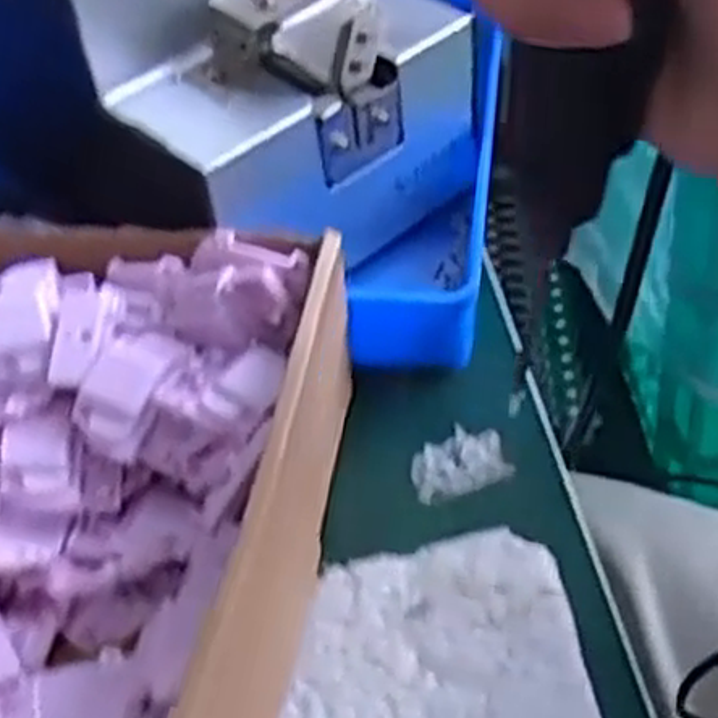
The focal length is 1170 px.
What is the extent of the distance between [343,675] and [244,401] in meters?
0.080

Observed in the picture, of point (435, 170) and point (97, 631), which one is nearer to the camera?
point (97, 631)

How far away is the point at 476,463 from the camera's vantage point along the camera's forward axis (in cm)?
38.5

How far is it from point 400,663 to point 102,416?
10.9 cm

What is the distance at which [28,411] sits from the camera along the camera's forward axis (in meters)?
0.347

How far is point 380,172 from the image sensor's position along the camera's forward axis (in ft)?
1.418

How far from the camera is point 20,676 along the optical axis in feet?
1.055

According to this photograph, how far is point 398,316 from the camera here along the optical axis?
391mm

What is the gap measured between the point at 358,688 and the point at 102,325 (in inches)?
5.07

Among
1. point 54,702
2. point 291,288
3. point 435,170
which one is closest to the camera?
point 54,702

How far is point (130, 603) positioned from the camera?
345mm

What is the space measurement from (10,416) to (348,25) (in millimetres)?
168

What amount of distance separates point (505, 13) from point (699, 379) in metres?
0.383

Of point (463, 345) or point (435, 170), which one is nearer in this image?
point (463, 345)

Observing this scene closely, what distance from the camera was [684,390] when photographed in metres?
0.578

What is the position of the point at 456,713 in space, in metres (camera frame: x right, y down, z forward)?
(0.027, 0.095, 0.322)

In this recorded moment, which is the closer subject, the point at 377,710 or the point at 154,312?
the point at 377,710

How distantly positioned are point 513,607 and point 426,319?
0.334ft

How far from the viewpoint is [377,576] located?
0.354 metres

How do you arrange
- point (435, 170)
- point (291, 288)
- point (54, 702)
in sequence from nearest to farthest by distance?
point (54, 702)
point (291, 288)
point (435, 170)

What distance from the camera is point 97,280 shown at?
1.222 ft

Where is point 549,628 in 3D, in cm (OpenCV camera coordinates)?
(5.4, 7.6, 33.3)

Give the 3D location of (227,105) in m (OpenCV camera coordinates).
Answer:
(-0.044, -0.085, 0.394)
